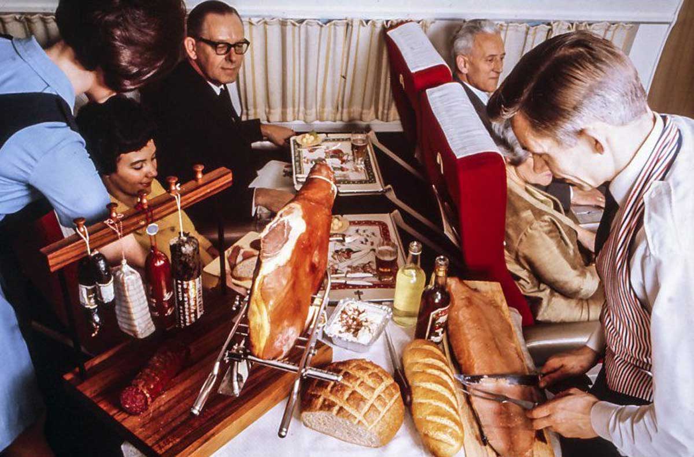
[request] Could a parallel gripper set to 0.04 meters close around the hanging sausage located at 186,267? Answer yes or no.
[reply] no
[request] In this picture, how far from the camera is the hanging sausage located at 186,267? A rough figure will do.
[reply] About 2.0 meters.
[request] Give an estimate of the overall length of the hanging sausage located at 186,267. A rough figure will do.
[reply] About 0.4 meters, I think.
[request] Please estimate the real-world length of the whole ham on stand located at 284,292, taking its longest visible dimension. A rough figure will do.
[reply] I'd put the whole ham on stand located at 284,292 at 0.6 meters.
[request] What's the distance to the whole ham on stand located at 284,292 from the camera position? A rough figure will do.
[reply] 1.7 meters or so.
